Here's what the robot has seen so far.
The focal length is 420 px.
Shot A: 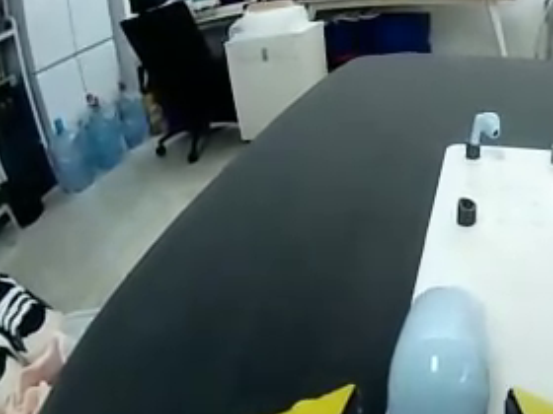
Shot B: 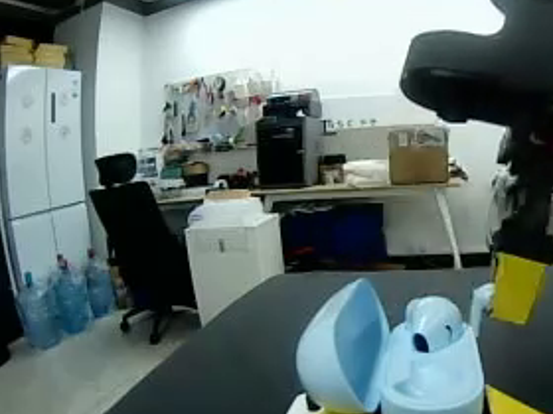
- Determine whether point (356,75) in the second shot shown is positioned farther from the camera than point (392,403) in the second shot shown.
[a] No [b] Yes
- [b] Yes
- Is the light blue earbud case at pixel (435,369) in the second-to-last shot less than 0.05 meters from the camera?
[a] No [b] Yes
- [a] No
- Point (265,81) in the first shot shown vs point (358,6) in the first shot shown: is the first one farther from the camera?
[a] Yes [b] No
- [b] No
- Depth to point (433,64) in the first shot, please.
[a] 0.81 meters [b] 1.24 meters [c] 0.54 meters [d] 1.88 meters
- [c] 0.54 meters
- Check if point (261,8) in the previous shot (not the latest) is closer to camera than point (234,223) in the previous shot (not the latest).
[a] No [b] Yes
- [a] No
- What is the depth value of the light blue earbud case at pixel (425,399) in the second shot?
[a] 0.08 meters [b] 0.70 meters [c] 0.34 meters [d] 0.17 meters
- [a] 0.08 meters
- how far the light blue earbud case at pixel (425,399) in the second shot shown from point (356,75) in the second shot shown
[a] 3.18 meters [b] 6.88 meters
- [a] 3.18 meters
